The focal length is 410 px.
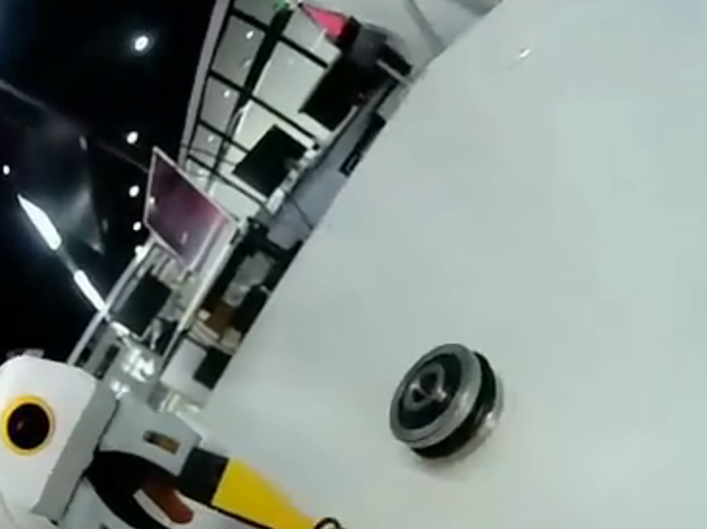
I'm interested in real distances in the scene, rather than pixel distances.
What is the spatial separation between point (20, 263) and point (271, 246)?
3.668 meters

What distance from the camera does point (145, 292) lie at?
3.461 m

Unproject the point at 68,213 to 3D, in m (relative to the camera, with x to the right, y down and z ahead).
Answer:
(-0.695, -0.163, 0.839)

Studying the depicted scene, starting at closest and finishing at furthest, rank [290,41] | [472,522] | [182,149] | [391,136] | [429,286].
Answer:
[472,522]
[429,286]
[391,136]
[290,41]
[182,149]

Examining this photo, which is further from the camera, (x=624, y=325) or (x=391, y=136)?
(x=391, y=136)

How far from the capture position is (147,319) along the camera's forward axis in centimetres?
340.3

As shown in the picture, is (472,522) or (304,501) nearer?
(472,522)

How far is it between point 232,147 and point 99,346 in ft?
10.708

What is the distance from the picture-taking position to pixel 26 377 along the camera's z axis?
0.130 m

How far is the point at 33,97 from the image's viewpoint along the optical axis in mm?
498

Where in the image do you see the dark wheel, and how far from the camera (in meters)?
(443, 396), 0.130 meters

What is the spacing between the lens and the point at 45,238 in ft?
9.499

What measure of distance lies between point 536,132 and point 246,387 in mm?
389

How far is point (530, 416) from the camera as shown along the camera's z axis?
11.8 cm

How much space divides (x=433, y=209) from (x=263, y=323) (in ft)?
1.203

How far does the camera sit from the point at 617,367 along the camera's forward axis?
10.2 centimetres

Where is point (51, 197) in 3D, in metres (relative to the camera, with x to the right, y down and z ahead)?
(-0.739, -0.209, 0.816)

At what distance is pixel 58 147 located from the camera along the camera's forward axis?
590 mm
